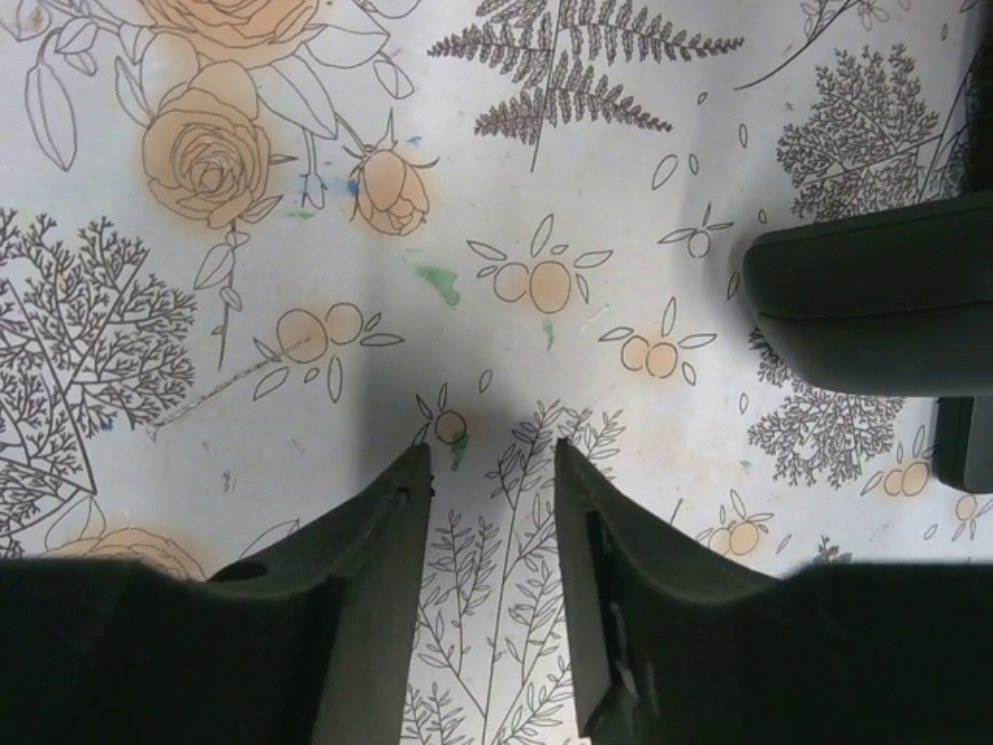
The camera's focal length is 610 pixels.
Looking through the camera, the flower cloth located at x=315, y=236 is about 14 centimetres away.
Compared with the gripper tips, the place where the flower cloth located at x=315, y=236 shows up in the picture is higher.
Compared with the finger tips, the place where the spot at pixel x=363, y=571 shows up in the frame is lower.
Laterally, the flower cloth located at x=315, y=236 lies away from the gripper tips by 4 centimetres to the left.
